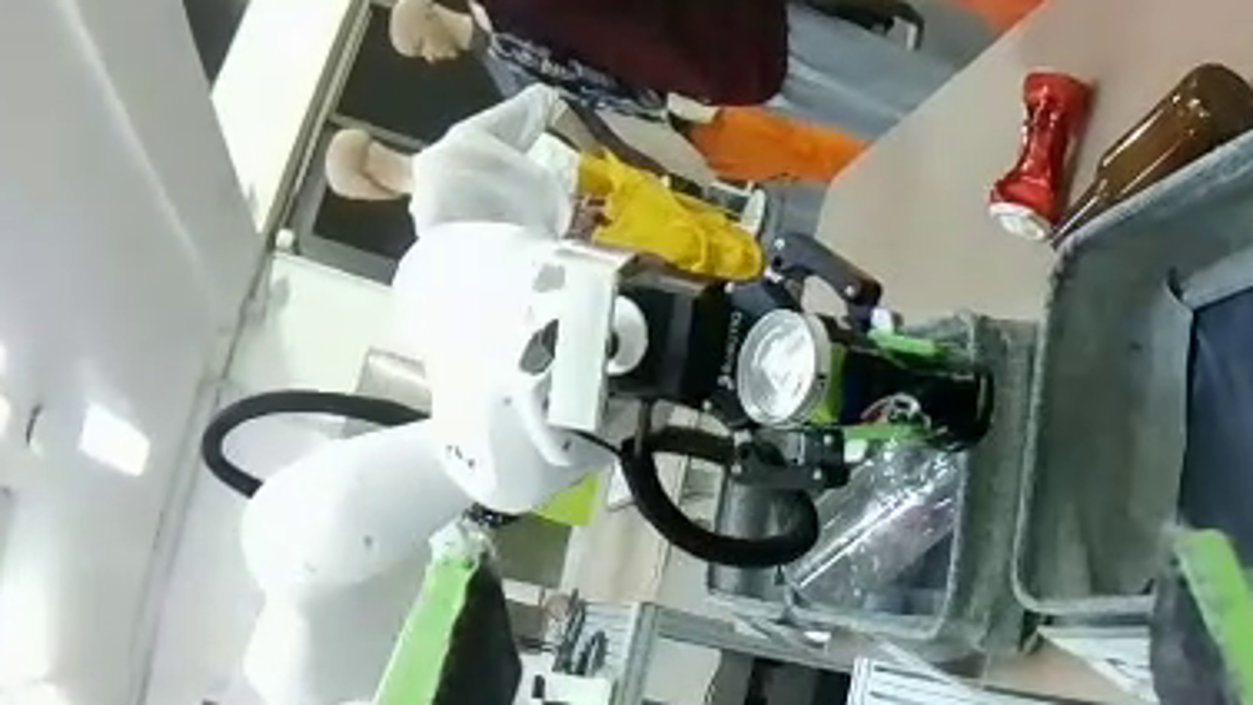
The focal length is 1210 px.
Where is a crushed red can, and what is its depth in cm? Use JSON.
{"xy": [1051, 101], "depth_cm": 90.8}
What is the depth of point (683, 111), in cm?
298.6
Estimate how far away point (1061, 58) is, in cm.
100.8
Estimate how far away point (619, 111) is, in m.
2.97
